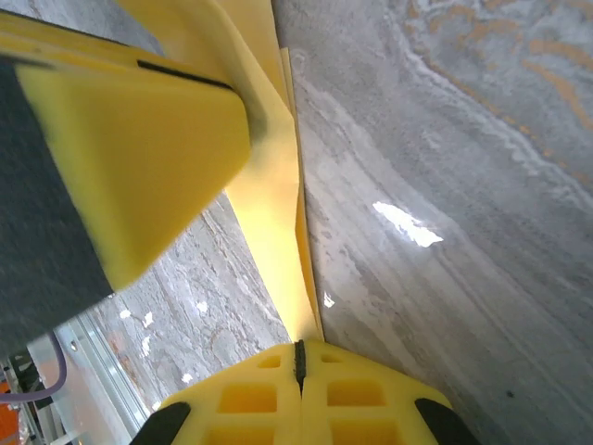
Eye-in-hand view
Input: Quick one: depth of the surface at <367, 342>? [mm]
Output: Estimated at 79 millimeters.
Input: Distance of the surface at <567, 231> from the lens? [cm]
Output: 4.8 centimeters from the camera.
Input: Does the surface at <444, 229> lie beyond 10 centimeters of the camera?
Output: No
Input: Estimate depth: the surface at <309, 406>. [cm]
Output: It's about 6.2 centimeters away.
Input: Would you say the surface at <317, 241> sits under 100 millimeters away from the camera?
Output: Yes
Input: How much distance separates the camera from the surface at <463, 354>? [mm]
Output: It's 64 millimeters away.
